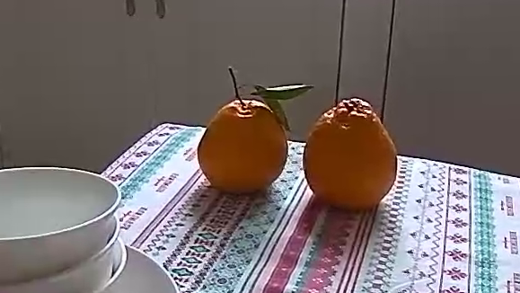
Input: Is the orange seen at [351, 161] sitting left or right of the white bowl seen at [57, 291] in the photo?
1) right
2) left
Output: 1
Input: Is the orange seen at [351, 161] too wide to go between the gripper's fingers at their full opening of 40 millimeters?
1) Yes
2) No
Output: 1
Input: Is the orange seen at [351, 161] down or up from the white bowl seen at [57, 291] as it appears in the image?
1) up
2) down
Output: 1
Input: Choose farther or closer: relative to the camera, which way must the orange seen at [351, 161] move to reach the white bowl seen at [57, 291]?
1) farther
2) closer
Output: 2
